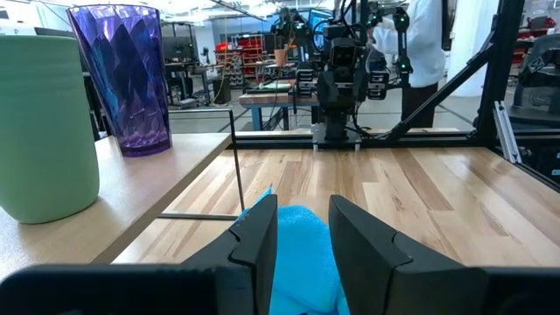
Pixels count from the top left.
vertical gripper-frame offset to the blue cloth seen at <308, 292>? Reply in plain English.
The blue cloth seen at <308, 292> is 168 millimeters down.

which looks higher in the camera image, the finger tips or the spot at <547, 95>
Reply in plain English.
The spot at <547, 95> is higher in the camera image.

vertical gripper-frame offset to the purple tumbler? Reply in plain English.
The purple tumbler is 82 millimeters up.

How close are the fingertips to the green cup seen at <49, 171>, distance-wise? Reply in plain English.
Around 188 millimeters to the green cup.

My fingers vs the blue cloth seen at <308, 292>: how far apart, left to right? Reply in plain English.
It's 16 millimeters to the right.

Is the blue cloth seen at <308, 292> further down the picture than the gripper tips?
Yes.

